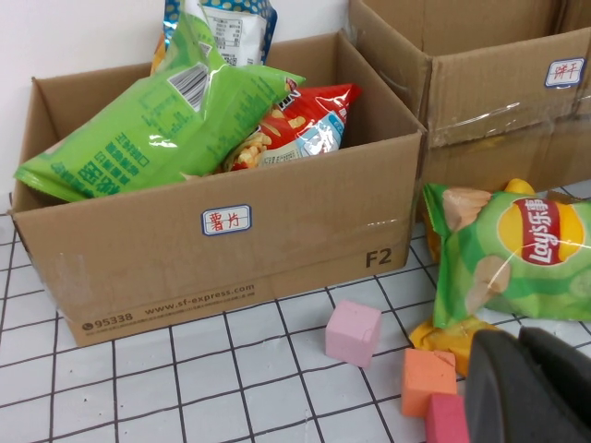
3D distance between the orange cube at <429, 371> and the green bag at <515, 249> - 11.8 centimetres.
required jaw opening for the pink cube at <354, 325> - 4.1 centimetres.
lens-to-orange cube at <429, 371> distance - 40.5 centimetres.
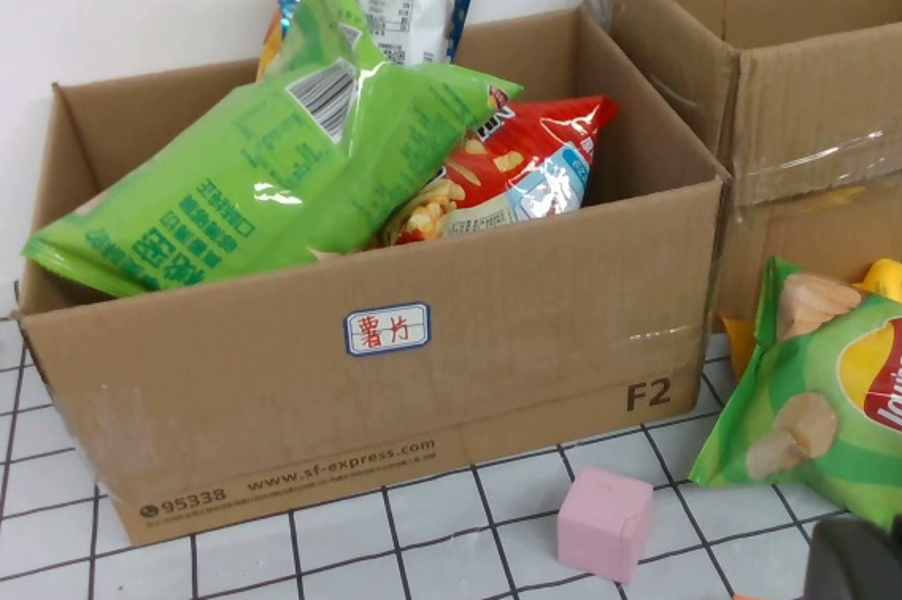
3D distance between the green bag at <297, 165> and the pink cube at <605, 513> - 20.5 centimetres.
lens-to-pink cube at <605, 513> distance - 43.9 centimetres.
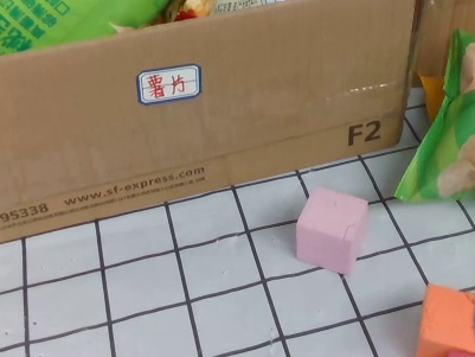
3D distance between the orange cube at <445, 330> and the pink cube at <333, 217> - 9.4 centimetres.
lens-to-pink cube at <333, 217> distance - 44.0 centimetres.
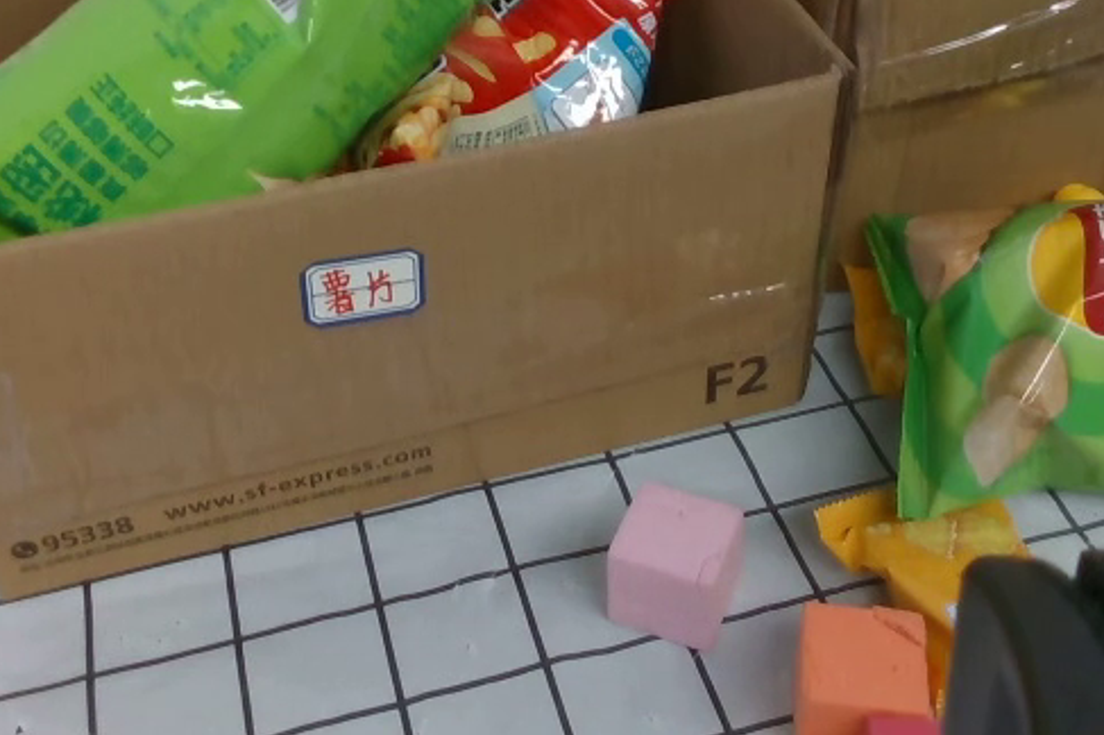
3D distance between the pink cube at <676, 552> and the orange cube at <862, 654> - 6.5 centimetres.
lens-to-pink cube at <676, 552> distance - 43.7 centimetres.
